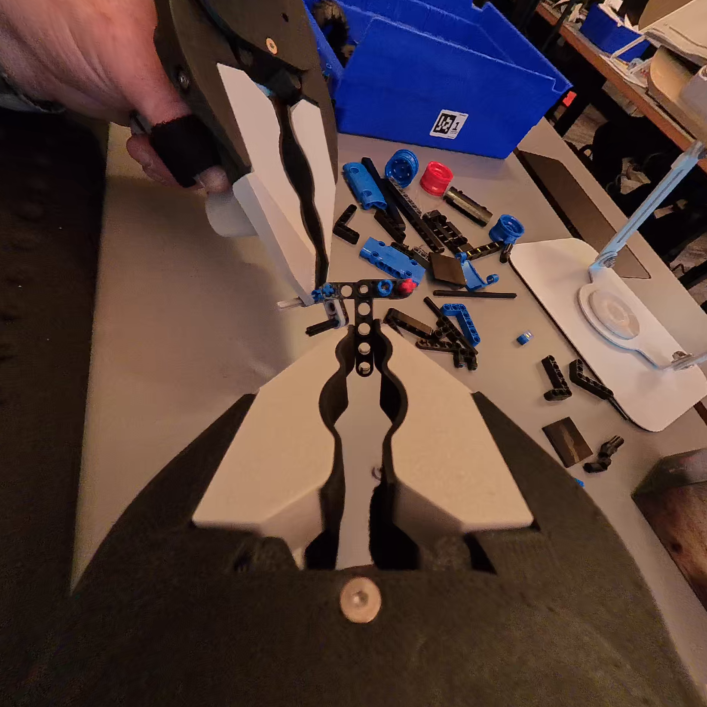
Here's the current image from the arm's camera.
Prompt: For my depth test, please say which of the black beam assembly at pixel column 362, row 305 and the spot at column 527, row 372 is the farther object.
Response: spot at column 527, row 372

Prompt: For my depth test, please say which of the spot at column 47, row 580 and the spot at column 645, row 469 is the farther object.
Response: spot at column 645, row 469

Prompt: For my depth test, please say which of the spot at column 659, row 66 and the spot at column 512, row 194 is the farther object.
Response: spot at column 512, row 194

Prompt: I'd like the distance from the camera to the spot at column 365, row 7. In centimetres, please.
Response: 45.5

Prompt: Is the camera more than 20cm away from the spot at column 321, row 3?
Response: Yep

